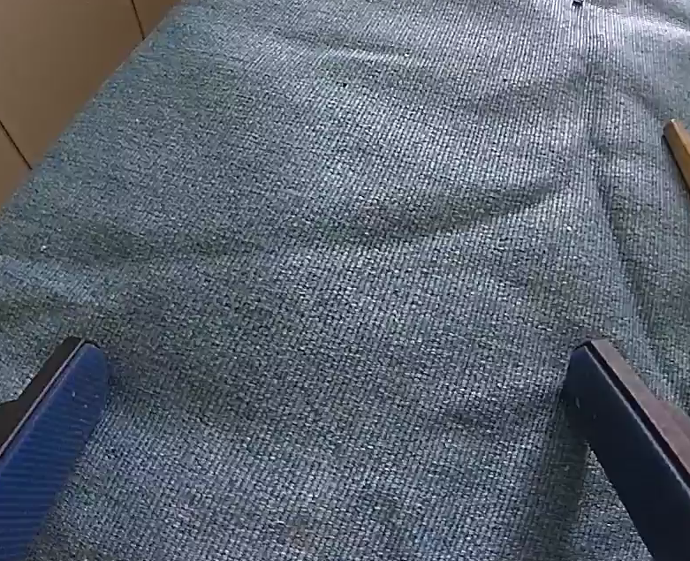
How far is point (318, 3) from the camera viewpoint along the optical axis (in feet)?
0.558

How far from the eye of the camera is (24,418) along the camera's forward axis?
8.2cm

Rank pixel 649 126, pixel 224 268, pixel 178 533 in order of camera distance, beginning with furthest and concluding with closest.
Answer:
pixel 649 126
pixel 224 268
pixel 178 533

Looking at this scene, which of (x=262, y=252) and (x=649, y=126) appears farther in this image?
(x=649, y=126)

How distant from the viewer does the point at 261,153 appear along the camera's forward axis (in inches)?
5.50

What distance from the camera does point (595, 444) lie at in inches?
3.91

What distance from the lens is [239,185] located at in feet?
0.442

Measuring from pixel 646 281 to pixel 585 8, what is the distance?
0.116 meters

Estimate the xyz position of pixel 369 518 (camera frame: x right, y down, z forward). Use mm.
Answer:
(5, 48, 102)

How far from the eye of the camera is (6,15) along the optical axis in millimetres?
656

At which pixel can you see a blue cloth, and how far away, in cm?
[345, 126], 14.5 cm

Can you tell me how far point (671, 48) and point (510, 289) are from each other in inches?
5.09

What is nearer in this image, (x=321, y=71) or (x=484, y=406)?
(x=484, y=406)

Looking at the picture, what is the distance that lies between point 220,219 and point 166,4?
1151 mm

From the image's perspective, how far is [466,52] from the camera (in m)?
0.160

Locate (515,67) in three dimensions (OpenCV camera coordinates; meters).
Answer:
(0.055, -0.066, 0.158)

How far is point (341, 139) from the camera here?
0.143m
